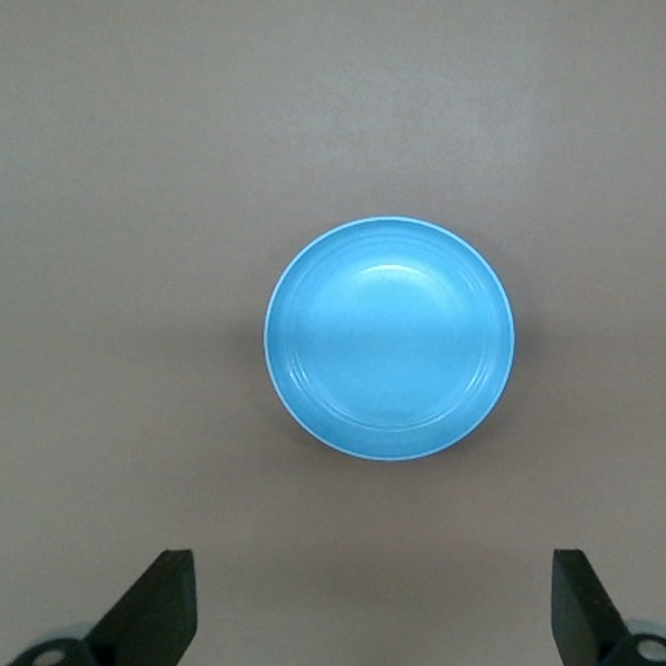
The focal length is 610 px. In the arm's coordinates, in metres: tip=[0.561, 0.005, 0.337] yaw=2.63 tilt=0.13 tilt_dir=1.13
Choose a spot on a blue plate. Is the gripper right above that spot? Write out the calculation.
Blue plate: at (389, 331)
Going straight down, the gripper lands at: (396, 320)
Error right in the picture ~ -0.006 m
Error up in the picture ~ -0.009 m
Picture right, in the arm's axes = (cos(yaw), sin(yaw)) = (cos(2.63), sin(2.63)) = (-0.872, 0.490)
Picture up, in the arm's axes = (-sin(yaw), cos(yaw)) = (-0.490, -0.872)
Move = error right * picture right + error up * picture up = -0.006 * (-0.872, 0.490) + (-0.009) * (-0.490, -0.872) = (0.010, 0.005) m
New position = tip + move = (0.561, 0.005) + (0.010, 0.005) = (0.571, 0.010) m
Length of the move = sqrt(0.010**2 + 0.005**2) = 0.011 m
Lined up (within 0.02 m)? 0.011 < 0.02, so yes
